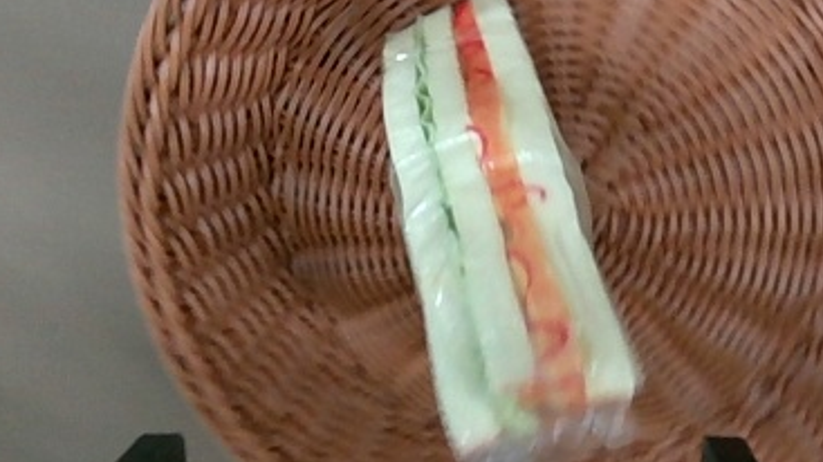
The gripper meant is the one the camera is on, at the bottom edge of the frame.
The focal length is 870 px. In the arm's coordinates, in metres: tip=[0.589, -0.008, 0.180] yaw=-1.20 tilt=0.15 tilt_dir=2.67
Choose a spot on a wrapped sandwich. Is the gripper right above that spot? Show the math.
Wrapped sandwich: pixel (498, 241)
Spot straight below the gripper: (491, 316)
Gap right in the picture ≈ -0.001 m
Gap up in the picture ≈ 0.014 m
Picture right, in the arm's axes = (cos(yaw), sin(yaw)) = (cos(-1.20), sin(-1.20)) = (0.362, -0.932)
Picture up, in the arm's axes = (-sin(yaw), cos(yaw)) = (0.932, 0.362)
Move = gap right · picture right + gap up · picture up = -0.001 · (0.362, -0.932) + 0.014 · (0.932, 0.362) = (0.013, 0.006) m
Target = tip + move = (0.589, -0.008) + (0.013, 0.006) = (0.602, -0.002) m
Length of the move = √(0.013² + 0.006²) = 0.014 m
Lined up (within 0.02 m)? 0.014 < 0.02, so yes
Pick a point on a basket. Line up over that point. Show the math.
Basket: pixel (801, 50)
Spot straight below the gripper: (491, 316)
Gap right in the picture ≈ 0.095 m
Gap up in the picture ≈ 0.053 m
Picture right, in the arm's axes = (cos(yaw), sin(yaw)) = (cos(-1.20), sin(-1.20)) = (0.362, -0.932)
Picture up, in the arm's axes = (-sin(yaw), cos(yaw)) = (0.932, 0.362)
Move = gap right · picture right + gap up · picture up = 0.095 · (0.362, -0.932) + 0.053 · (0.932, 0.362) = (0.084, -0.069) m
Target = tip + move = (0.589, -0.008) + (0.084, -0.069) = (0.673, -0.077) m
Length of the move = √(0.084² + (-0.069)²) = 0.109 m
Lined up before the move (within 0.02 m)? 0.109 ≥ 0.02, so no
